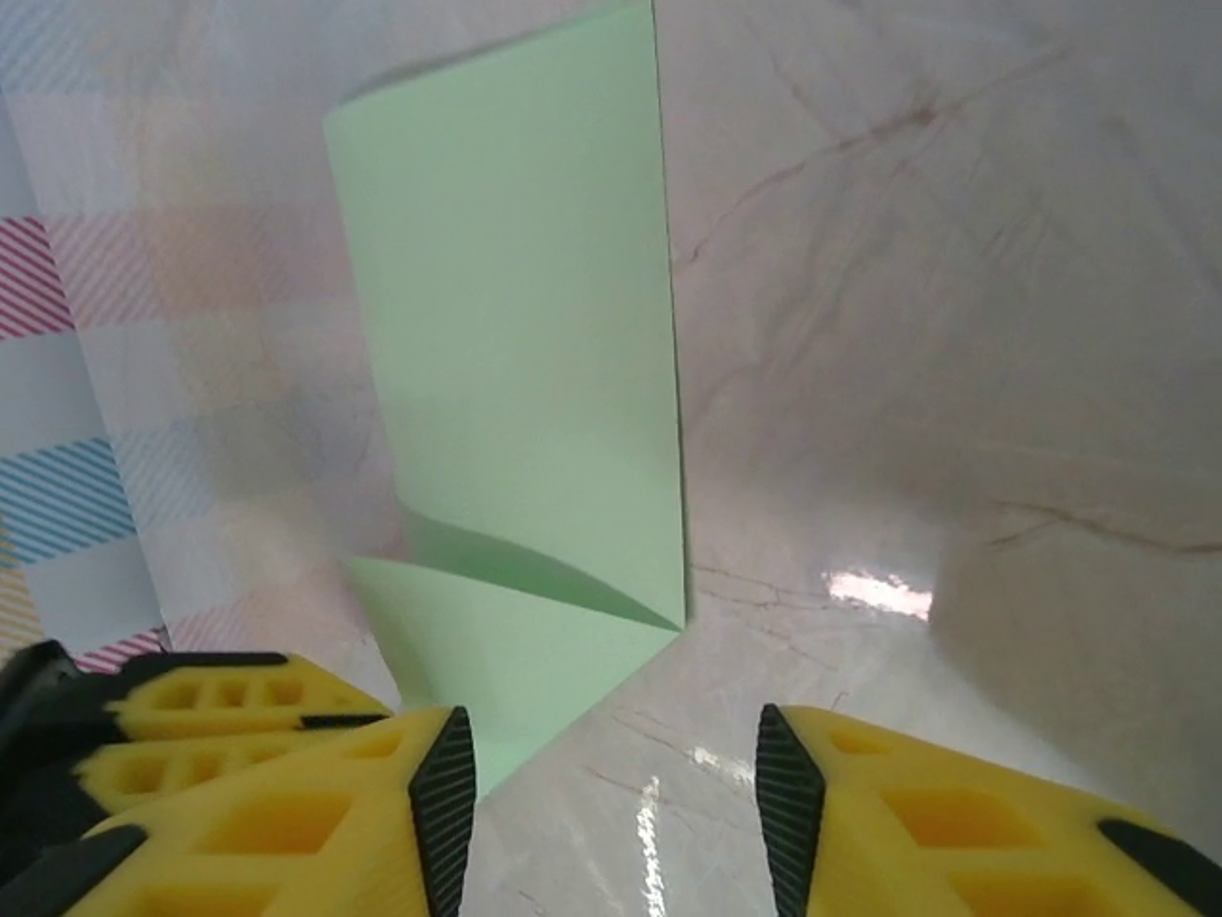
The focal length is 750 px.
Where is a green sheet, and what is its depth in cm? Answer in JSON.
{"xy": [499, 176], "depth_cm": 13.8}
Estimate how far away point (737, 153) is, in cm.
10.0
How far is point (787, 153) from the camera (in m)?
0.095
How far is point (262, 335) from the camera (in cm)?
25.4
